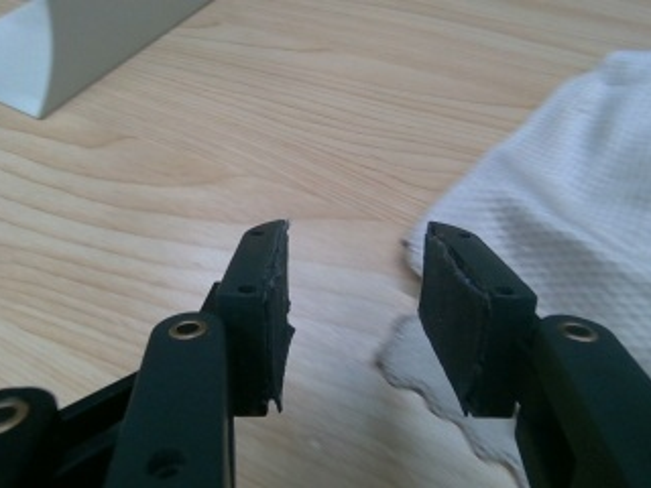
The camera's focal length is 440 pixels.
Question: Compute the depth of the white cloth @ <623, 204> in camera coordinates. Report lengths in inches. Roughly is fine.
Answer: The depth is 5 in.

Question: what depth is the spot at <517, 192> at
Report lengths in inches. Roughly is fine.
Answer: 6 in.

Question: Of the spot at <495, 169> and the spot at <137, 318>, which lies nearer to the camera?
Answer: The spot at <137, 318> is closer.

